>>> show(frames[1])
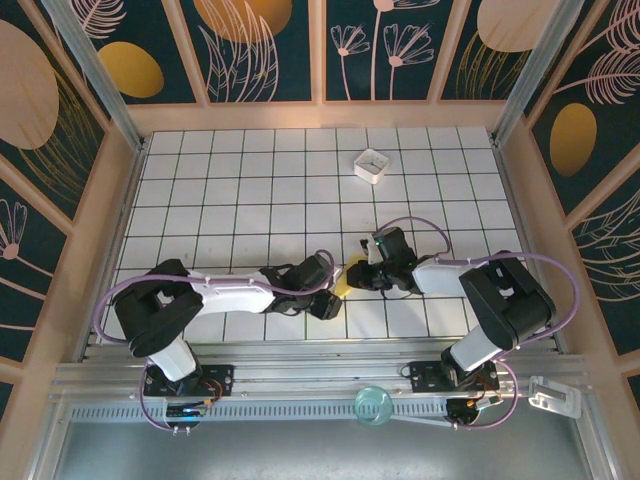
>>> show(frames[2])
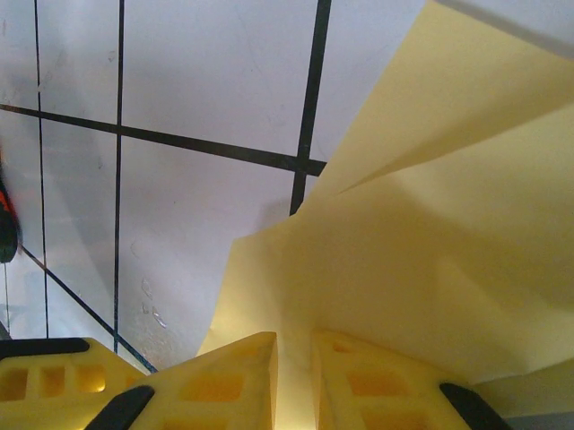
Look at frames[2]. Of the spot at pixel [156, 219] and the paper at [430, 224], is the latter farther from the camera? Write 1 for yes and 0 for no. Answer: 0
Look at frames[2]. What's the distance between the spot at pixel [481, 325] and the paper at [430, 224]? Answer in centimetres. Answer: 2.1 cm
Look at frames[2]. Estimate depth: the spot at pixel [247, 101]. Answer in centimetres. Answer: 10.2 cm
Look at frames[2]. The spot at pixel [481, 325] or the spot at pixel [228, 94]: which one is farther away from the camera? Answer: The spot at pixel [228, 94]
